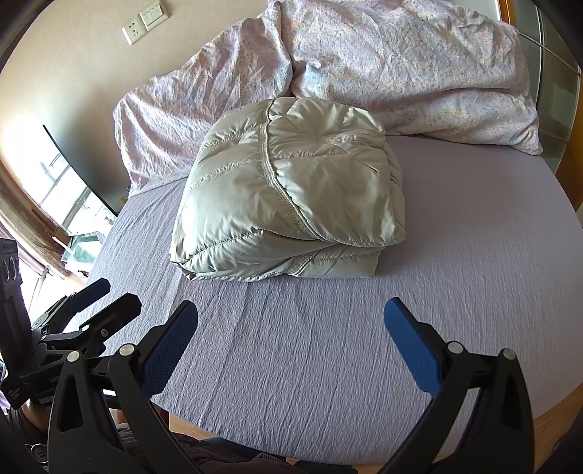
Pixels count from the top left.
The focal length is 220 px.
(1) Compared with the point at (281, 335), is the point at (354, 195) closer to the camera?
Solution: yes
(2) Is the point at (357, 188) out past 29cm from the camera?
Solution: no
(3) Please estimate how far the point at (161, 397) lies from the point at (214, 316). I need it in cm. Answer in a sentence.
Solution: The distance separating the point at (161, 397) and the point at (214, 316) is roughly 15.3cm.
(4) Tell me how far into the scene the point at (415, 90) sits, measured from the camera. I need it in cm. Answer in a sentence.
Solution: The point at (415, 90) lies at roughly 29.5cm from the camera.
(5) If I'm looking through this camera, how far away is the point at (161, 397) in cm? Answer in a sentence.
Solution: The estimated depth of the point at (161, 397) from the camera is 21.2cm.
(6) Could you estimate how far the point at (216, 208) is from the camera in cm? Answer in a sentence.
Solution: The point at (216, 208) is at a depth of 21.9cm.
